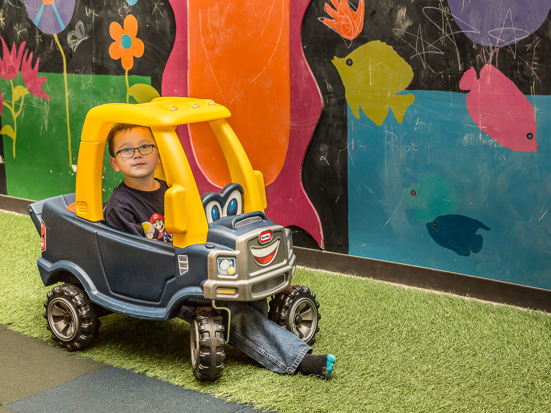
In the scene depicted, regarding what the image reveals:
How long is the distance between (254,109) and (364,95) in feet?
2.36

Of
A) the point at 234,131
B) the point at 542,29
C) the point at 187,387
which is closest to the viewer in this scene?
the point at 187,387

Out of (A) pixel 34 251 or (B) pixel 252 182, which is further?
(A) pixel 34 251

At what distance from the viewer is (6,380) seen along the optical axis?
7.77 feet

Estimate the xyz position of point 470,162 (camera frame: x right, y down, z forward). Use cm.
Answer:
(96, -22, 300)

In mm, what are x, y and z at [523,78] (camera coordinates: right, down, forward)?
(1134, -586, 2782)

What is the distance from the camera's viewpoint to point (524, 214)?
291cm

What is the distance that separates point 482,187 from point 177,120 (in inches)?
62.1

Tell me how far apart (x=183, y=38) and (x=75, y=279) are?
1855 millimetres

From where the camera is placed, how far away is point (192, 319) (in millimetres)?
2366

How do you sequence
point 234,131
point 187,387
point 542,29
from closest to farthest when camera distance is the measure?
1. point 187,387
2. point 542,29
3. point 234,131

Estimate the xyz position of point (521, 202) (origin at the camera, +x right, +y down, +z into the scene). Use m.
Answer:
(1.17, -0.02, 2.90)

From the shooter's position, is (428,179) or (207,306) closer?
(207,306)

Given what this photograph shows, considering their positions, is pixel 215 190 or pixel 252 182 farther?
pixel 215 190

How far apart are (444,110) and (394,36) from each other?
1.51ft

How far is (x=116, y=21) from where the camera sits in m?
4.19

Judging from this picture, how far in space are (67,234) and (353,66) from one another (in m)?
1.70

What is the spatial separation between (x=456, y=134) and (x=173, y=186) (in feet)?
4.94

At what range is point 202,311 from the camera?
2.31 meters

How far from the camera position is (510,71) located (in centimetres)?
281

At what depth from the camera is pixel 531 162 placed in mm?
2833

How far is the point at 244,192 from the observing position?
261cm

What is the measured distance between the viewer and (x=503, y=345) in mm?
2591
